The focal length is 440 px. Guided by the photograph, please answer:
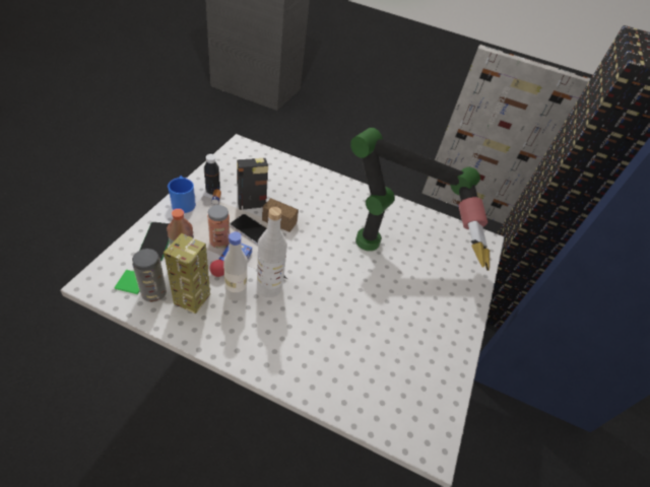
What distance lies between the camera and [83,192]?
2.479 metres

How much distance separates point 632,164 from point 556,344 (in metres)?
0.760

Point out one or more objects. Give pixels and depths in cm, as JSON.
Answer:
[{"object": "bottle", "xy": [236, 269], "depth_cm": 113.6}, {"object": "box", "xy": [286, 214], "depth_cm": 140.7}, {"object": "phone", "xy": [156, 238], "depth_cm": 133.8}]

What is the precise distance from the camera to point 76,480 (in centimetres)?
154.1

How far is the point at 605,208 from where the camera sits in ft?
4.105

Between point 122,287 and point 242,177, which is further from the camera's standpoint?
point 242,177

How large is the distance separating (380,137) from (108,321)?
4.849 ft

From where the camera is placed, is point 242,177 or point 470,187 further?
point 242,177

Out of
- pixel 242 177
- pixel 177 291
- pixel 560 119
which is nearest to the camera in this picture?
pixel 177 291

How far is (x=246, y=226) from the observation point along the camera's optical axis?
142.2cm

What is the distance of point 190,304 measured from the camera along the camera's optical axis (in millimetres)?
1168

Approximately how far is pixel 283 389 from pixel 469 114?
1.921 metres

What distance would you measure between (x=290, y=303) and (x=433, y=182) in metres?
1.805

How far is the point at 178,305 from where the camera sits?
1.198 m

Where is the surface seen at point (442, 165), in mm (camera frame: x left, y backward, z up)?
(-335, -1268, 222)

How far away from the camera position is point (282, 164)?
1677 millimetres

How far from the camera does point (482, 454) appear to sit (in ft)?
5.882

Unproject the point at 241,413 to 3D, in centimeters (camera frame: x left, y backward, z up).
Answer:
(33.4, -177.2, -67.9)
